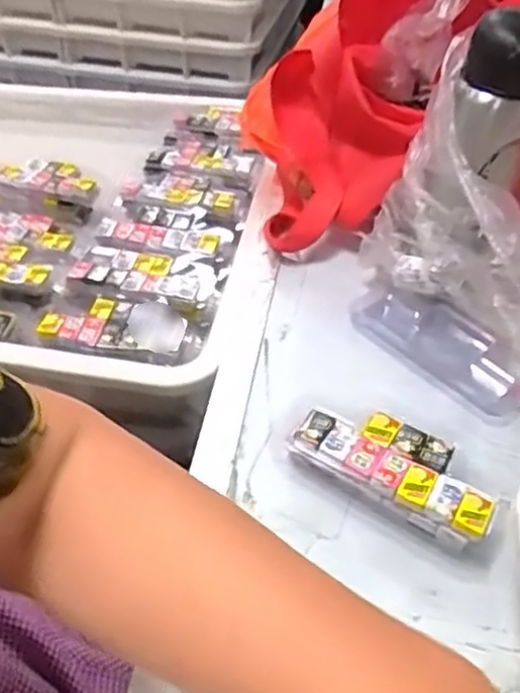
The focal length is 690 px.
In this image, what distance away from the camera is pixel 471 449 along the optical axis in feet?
1.447

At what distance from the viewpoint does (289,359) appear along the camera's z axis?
49.5 centimetres

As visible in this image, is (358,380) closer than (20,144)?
Yes

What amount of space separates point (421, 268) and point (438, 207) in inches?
1.92

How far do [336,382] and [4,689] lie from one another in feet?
0.861

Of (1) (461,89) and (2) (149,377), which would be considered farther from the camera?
(2) (149,377)

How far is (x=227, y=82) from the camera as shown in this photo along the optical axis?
105.4 centimetres

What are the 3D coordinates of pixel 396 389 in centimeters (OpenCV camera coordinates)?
(9.4, 2.9, 47.2)

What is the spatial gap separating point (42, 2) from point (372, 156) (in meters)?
0.723

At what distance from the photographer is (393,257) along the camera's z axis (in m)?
0.507

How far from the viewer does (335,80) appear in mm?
540

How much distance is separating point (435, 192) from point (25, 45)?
87.0 centimetres

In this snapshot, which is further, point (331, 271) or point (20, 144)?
point (20, 144)

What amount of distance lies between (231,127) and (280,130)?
0.230 metres

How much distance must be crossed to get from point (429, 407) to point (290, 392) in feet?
0.311

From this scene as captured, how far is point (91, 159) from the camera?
0.878 meters

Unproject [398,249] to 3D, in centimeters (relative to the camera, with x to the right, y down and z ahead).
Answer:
(10.4, -7.3, 51.0)

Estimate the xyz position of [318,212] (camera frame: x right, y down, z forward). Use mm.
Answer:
(49, -111, 568)

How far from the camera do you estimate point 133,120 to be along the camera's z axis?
2.837 feet

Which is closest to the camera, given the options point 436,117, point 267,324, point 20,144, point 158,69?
point 436,117

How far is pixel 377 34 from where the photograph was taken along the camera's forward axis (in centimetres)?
57.0

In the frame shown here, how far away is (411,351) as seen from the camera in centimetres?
50.7

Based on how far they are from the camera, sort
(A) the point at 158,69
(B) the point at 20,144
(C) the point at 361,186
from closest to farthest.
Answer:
(C) the point at 361,186 → (B) the point at 20,144 → (A) the point at 158,69
